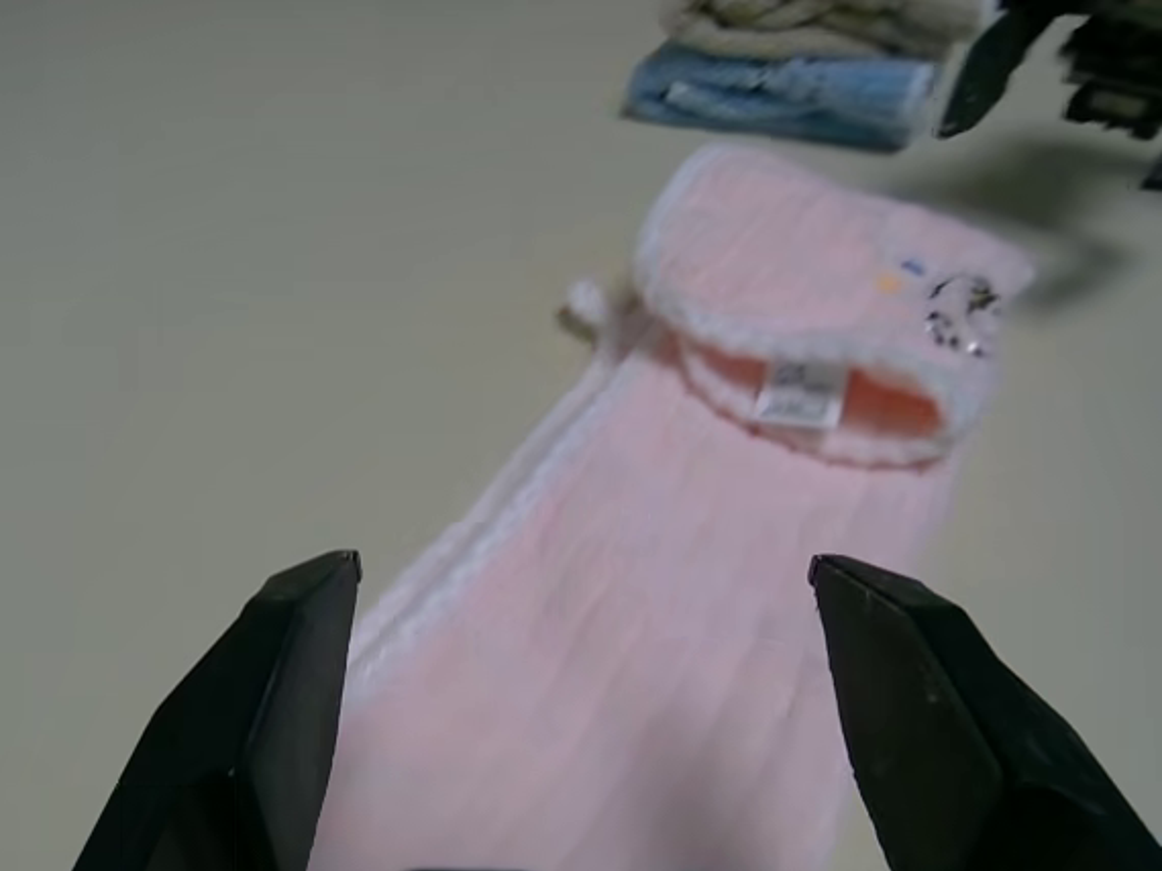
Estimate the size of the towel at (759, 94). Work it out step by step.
Actual size: about 16.9 cm
Opposite edges: (629, 86), (926, 106)
Size in pixels = sqrt((926 - 629)^2 + (106 - 86)^2) = 298 px
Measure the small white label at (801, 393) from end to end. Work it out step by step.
Actual size: about 2.6 cm
Opposite edges: (763, 389), (844, 399)
Size in pixels = sqrt((844 - 763)^2 + (399 - 389)^2) = 82 px
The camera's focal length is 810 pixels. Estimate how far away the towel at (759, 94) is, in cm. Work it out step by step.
Depth = focal length * actual size / size in pixels = 810 * 16.9 / 298 = 45.9 cm
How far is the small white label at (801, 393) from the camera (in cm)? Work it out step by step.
Depth = focal length * actual size / size in pixels = 810 * 2.6 / 82 = 25.7 cm
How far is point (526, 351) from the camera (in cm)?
32.2
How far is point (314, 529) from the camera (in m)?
0.255
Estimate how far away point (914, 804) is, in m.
0.088
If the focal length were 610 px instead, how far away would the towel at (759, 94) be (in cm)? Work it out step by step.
Depth = focal length * actual size / size in pixels = 610 * 16.9 / 298 = 34.6 cm
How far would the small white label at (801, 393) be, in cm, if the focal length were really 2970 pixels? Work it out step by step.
Depth = focal length * actual size / size in pixels = 2970 * 2.6 / 82 = 94.2 cm
